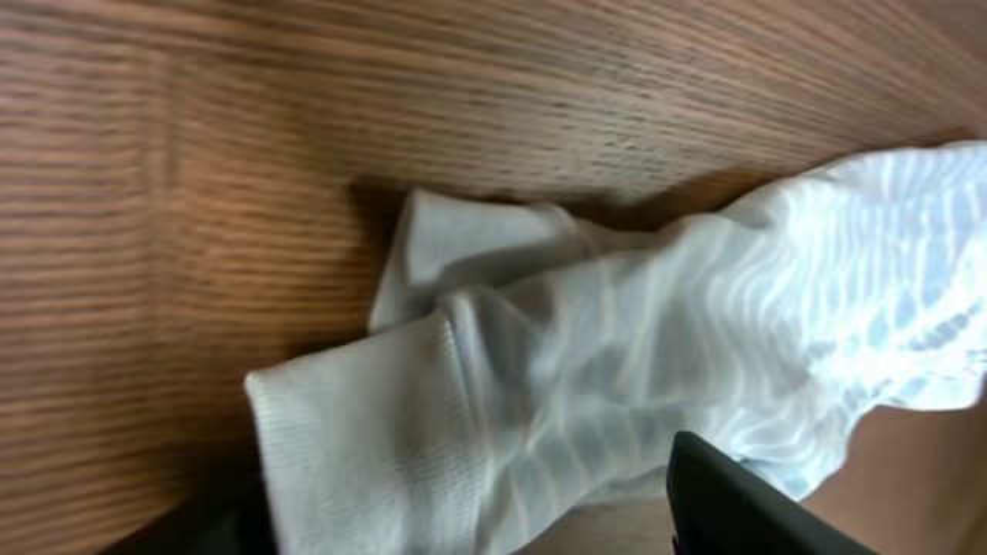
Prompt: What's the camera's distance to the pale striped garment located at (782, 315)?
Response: Around 0.156 m

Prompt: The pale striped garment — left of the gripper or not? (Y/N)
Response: N

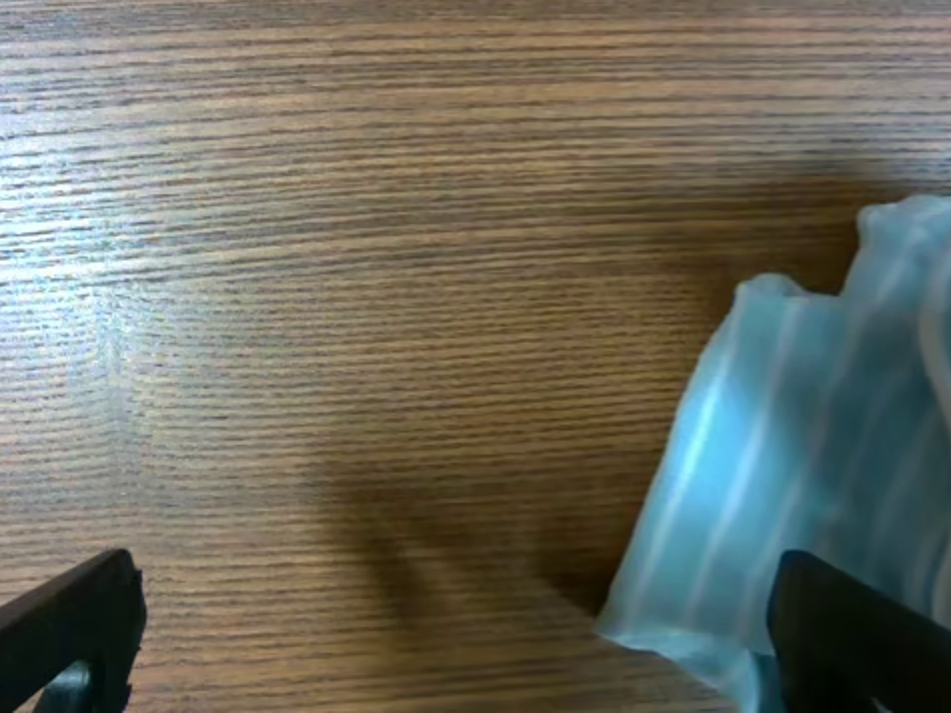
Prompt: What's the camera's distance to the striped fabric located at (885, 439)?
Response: Around 0.103 m

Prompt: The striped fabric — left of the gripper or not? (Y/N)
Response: N

